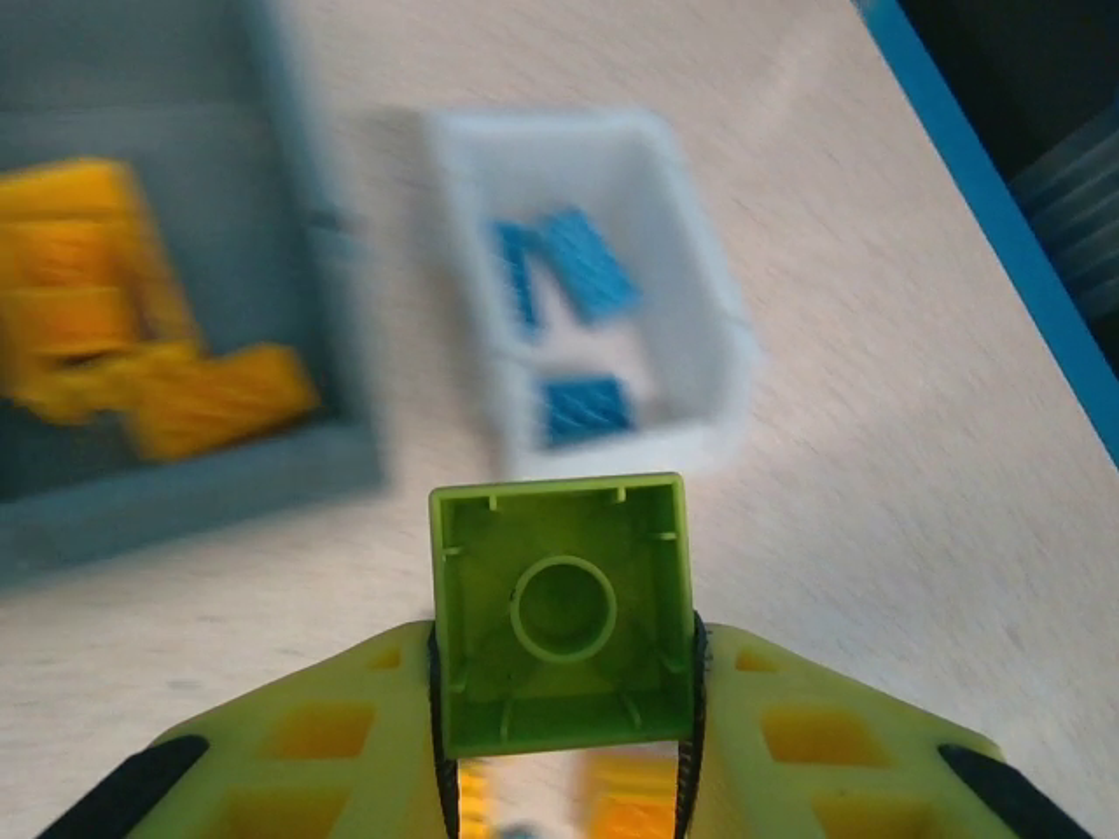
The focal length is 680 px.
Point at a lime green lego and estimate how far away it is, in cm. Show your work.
Pixel: (565, 628)
Opposite edges: (437, 624), (692, 607)
Apparent span = sqrt((692 - 437)^2 + (624 - 607)^2) = 256 px
Real span: about 3.0 cm
Depth = focal length * real span / apparent span = 680 * 3.0 / 256 = 8.0 cm
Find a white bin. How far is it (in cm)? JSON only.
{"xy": [502, 165], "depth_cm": 33.5}
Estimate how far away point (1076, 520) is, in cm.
44.1
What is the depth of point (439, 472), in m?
0.33
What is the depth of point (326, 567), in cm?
29.8
